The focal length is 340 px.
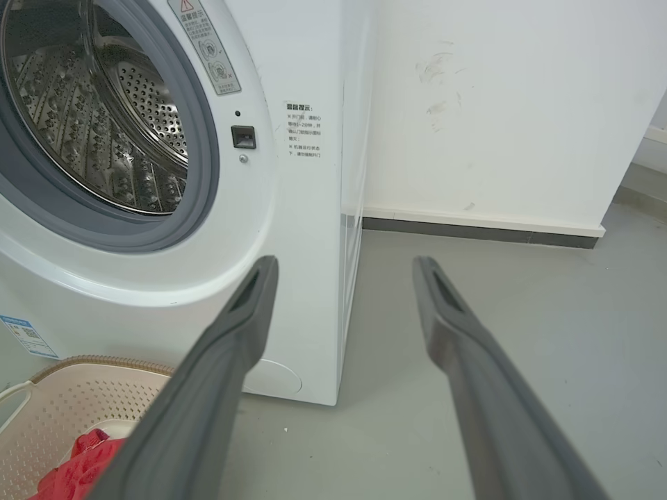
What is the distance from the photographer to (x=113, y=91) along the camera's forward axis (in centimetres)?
74.2

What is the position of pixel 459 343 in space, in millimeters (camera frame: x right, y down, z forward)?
(30, 22, 80)

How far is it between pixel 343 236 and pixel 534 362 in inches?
21.23

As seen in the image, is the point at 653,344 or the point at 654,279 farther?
the point at 654,279

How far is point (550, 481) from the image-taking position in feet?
0.174

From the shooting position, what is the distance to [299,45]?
266 mm

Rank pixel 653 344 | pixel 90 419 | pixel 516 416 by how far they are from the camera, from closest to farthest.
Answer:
pixel 516 416 < pixel 90 419 < pixel 653 344

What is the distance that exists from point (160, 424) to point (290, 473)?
568 mm

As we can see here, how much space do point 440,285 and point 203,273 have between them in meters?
0.422

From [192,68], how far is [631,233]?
1290mm

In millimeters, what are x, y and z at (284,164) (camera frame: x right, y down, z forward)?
(-47, -82, 329)

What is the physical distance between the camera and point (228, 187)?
379 mm

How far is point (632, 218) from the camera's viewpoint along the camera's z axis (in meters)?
1.093

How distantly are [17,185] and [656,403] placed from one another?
1.084 m

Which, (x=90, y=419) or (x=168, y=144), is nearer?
(x=90, y=419)

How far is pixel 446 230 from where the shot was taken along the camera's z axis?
1.020m

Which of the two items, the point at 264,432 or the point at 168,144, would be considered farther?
the point at 168,144

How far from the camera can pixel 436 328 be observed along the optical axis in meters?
0.089

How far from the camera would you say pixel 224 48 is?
0.293 meters

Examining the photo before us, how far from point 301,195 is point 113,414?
0.531 metres

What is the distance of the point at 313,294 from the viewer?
16.90 inches

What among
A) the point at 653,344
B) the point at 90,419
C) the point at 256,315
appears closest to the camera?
the point at 256,315

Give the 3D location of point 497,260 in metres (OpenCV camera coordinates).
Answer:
(0.456, 0.028, 0.940)
